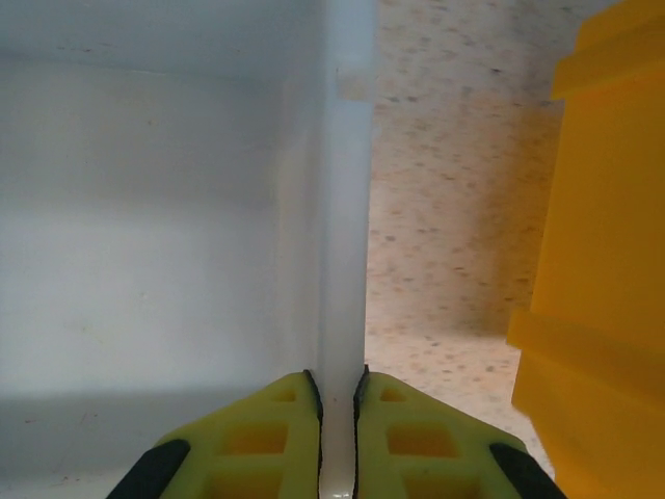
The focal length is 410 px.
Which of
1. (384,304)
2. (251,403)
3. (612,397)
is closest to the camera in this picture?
(251,403)

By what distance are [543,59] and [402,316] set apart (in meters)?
0.14

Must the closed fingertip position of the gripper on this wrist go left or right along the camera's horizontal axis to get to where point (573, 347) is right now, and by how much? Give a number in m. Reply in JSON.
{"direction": "right", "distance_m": 0.070}

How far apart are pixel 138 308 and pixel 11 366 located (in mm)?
47

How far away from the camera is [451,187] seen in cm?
17.8

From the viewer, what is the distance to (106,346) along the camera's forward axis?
0.14 metres

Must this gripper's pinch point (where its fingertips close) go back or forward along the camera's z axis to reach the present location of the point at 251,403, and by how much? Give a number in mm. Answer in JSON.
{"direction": "back", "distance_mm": 19}

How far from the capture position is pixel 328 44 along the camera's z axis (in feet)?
0.24

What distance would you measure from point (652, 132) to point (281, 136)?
0.370 ft

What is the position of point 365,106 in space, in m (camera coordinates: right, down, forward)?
(0.006, -0.027, 0.076)

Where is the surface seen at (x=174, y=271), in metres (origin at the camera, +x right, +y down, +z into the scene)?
(-0.056, 0.008, 0.142)

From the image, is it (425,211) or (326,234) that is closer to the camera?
(326,234)

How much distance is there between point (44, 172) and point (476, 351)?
0.613 feet

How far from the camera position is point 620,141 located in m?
0.11

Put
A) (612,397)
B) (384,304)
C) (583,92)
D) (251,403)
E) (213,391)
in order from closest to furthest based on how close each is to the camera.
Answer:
(251,403) → (612,397) → (583,92) → (213,391) → (384,304)

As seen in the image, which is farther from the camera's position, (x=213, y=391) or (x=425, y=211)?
(x=425, y=211)

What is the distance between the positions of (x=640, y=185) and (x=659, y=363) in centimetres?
4.5

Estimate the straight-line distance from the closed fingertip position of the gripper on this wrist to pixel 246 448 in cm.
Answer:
2.8

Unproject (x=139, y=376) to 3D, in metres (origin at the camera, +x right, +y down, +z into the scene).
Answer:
(-0.069, 0.046, 0.144)

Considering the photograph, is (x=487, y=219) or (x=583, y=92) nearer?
(x=583, y=92)

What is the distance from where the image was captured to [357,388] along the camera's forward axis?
0.08 metres

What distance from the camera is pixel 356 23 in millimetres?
74

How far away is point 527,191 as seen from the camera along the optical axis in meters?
0.19

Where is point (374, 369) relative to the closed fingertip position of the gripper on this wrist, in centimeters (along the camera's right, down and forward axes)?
(1.7, 1.7, 8.0)

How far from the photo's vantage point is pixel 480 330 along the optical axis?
7.27 inches

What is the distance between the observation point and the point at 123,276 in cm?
14.0

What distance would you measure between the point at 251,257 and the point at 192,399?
0.06 metres
